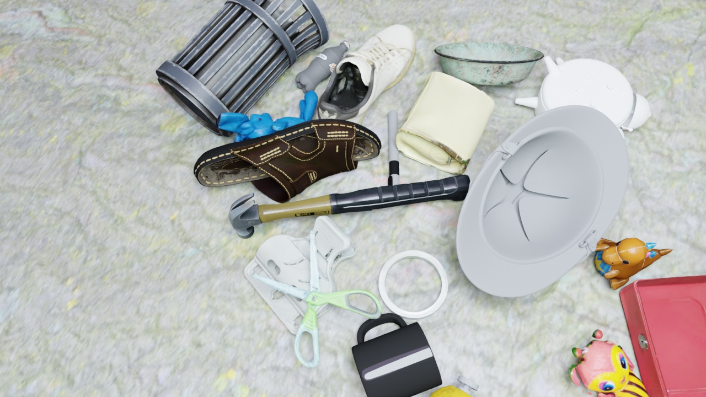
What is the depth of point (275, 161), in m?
0.678
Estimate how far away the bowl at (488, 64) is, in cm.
75.8
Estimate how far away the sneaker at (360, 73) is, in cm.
77.3
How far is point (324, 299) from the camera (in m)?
0.625
